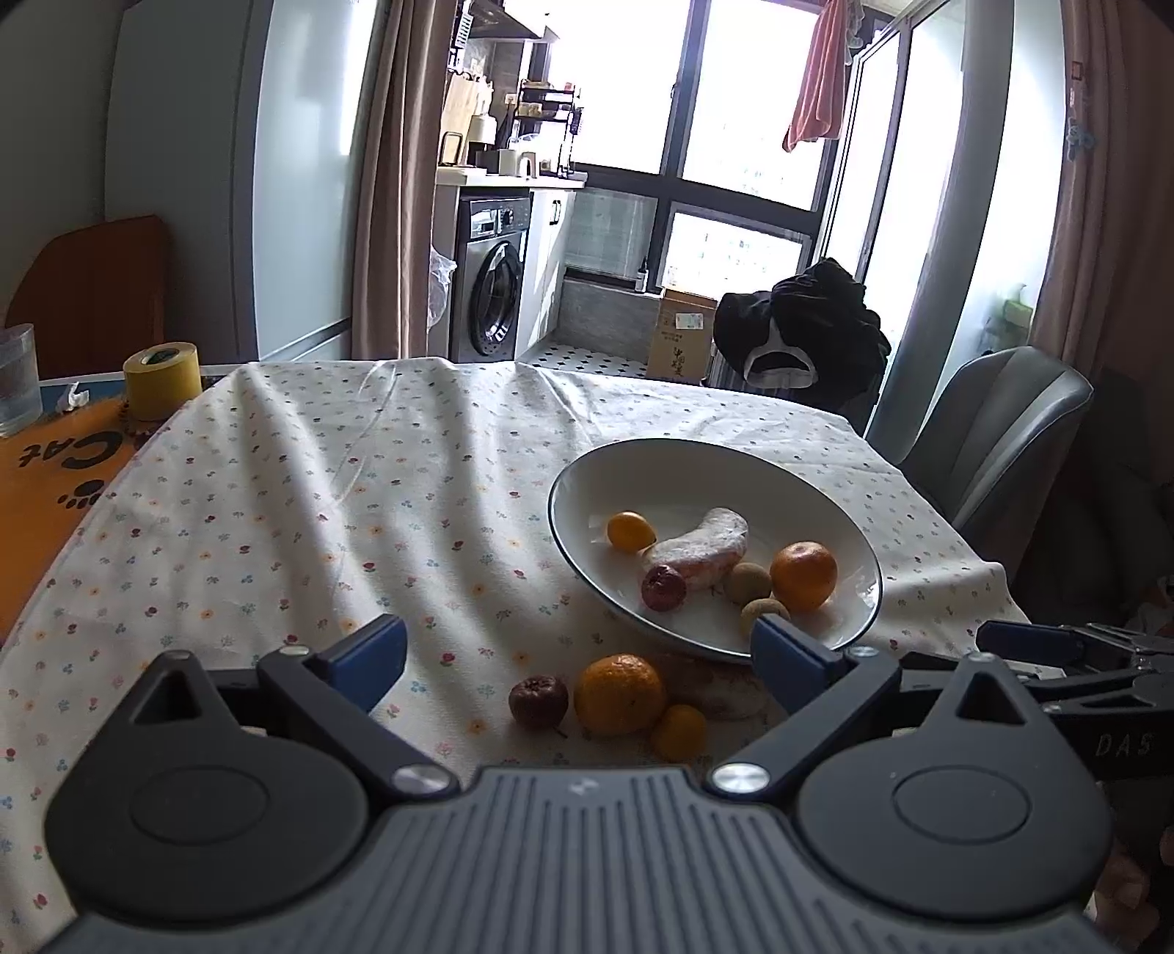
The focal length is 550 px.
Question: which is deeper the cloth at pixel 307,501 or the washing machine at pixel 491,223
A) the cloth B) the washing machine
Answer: B

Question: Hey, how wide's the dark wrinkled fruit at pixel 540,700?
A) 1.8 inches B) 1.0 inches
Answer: B

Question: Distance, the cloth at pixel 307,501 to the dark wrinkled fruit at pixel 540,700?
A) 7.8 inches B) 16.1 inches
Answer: A

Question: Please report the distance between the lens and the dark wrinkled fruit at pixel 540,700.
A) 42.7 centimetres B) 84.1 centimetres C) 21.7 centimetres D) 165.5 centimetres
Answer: C

